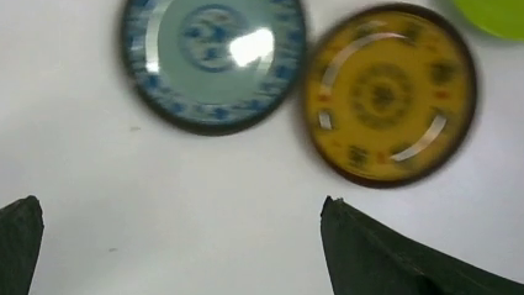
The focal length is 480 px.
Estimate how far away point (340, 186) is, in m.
0.417
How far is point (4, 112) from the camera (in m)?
0.390
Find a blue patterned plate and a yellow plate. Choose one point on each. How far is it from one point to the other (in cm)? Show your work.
Blue patterned plate: at (212, 22), depth ≈ 38.7 cm
Yellow plate: at (390, 103), depth ≈ 40.6 cm
Difference across the image ≈ 16.2 cm
Depth difference = 40.6 - 38.7 = 1.9 cm
Total distance = sqrt(difference across the image^2 + depth difference^2) = sqrt(16.2^2 + 1.9^2) = 16.3 cm
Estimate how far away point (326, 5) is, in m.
0.393
